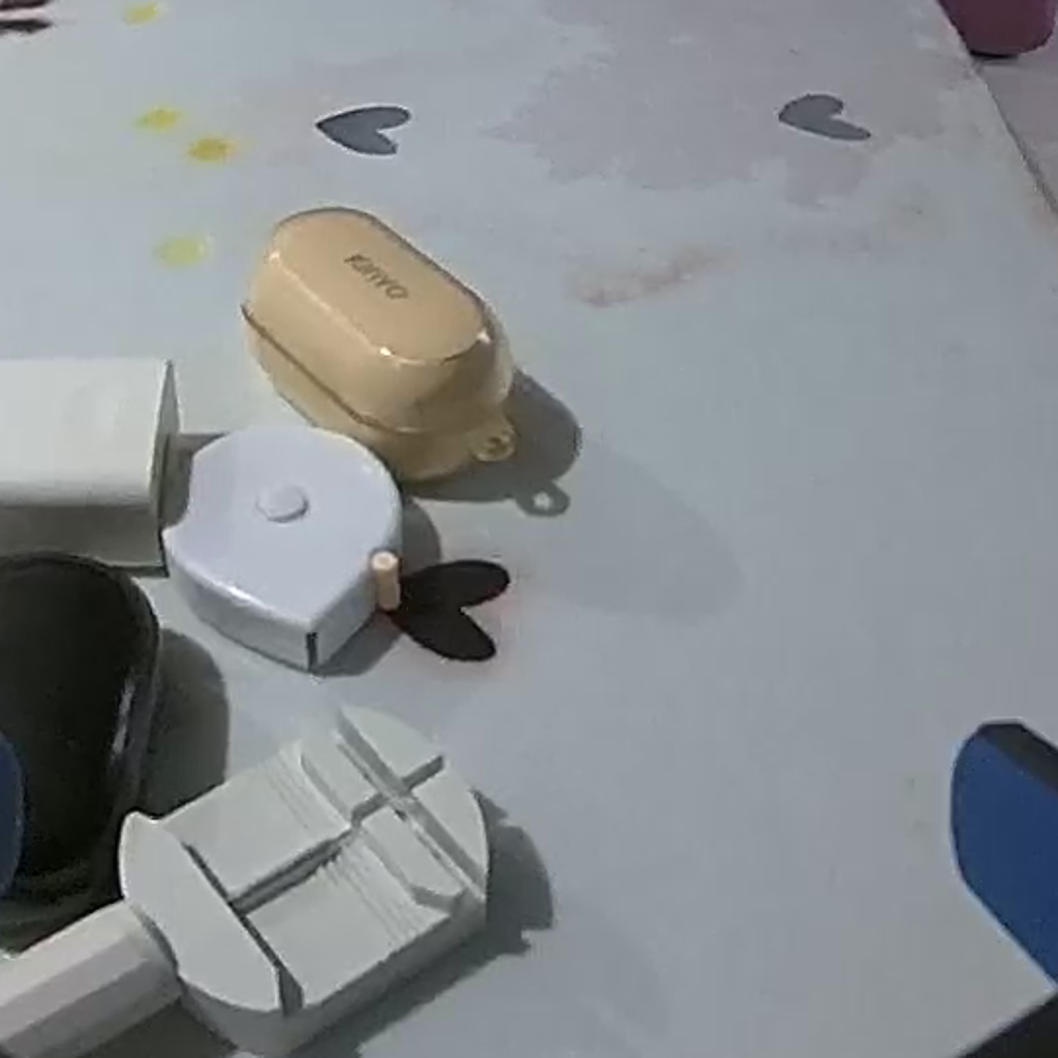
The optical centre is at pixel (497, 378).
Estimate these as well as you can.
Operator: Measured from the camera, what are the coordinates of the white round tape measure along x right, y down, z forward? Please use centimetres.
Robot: (-4.6, 3.6, 30.3)
